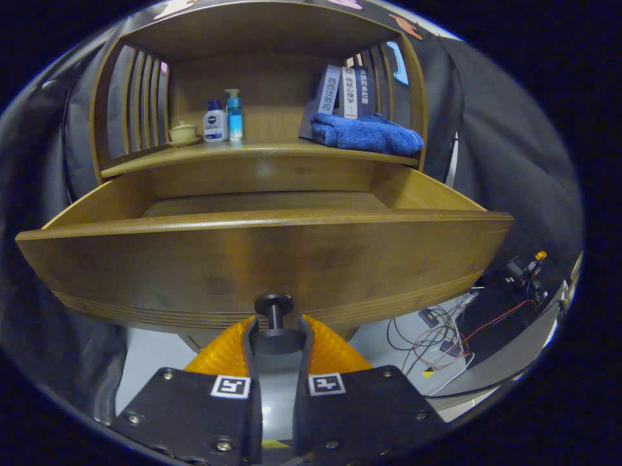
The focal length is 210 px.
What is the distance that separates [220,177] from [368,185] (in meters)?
0.297

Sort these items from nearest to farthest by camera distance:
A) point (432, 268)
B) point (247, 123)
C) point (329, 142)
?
point (432, 268), point (329, 142), point (247, 123)

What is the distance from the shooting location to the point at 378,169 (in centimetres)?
39.8

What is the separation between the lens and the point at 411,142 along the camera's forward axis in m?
0.295

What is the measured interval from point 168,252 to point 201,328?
82 millimetres

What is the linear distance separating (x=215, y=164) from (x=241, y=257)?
31.2 centimetres

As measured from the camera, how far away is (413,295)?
17.1cm

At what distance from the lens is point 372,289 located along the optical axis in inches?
5.90

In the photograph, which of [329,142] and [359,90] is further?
[359,90]

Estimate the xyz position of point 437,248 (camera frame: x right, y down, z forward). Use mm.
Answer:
(98, 13, 143)

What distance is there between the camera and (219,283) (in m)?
0.116

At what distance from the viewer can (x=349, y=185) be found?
1.381 feet

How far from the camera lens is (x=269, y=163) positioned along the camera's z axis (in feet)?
1.195

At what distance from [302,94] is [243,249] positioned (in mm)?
640

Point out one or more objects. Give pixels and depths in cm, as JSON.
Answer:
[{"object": "black knob", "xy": [274, 304], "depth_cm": 12.8}, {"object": "countertop", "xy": [248, 151], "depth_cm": 26.4}]

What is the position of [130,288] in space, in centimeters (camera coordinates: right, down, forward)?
(-12.5, 4.4, 10.4)

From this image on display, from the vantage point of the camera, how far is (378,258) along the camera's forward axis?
131mm

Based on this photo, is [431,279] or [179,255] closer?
[179,255]
